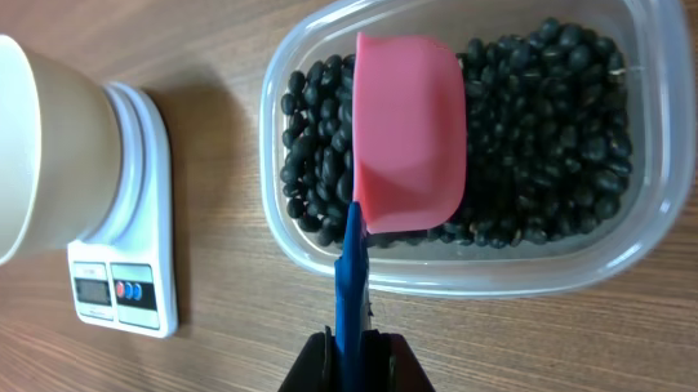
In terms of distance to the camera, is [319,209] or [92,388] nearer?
[319,209]

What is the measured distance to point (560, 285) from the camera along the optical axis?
130 millimetres

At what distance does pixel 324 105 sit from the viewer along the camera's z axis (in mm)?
180

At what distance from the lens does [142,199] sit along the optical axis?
0.340 m

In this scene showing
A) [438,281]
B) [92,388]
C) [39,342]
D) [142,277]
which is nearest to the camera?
[438,281]

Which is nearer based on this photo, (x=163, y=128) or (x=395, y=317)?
(x=395, y=317)

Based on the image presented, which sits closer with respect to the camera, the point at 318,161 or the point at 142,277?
the point at 318,161

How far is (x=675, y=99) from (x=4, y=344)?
2.480 ft

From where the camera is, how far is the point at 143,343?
15.02 inches

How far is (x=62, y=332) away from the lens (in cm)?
47.5

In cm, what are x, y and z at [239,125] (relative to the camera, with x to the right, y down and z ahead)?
(-8.2, -5.2, 31.5)

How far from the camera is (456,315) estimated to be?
21.8 centimetres

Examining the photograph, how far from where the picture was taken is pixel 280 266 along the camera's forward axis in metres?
0.289

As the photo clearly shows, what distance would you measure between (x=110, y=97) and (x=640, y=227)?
367 millimetres

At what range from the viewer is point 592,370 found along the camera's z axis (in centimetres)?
18.2

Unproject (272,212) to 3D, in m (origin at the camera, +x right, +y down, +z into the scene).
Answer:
(-0.035, 0.007, 0.192)

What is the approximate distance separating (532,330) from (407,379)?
0.502 feet

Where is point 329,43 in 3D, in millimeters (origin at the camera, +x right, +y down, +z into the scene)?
(-8, -68, 186)

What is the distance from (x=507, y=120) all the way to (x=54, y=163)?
0.908ft

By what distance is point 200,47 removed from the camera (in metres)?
0.342

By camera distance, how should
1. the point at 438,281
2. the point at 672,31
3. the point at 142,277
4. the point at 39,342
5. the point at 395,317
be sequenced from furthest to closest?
the point at 39,342, the point at 142,277, the point at 395,317, the point at 438,281, the point at 672,31

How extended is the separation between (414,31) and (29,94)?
13.78 inches

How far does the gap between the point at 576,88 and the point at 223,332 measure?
28.5cm
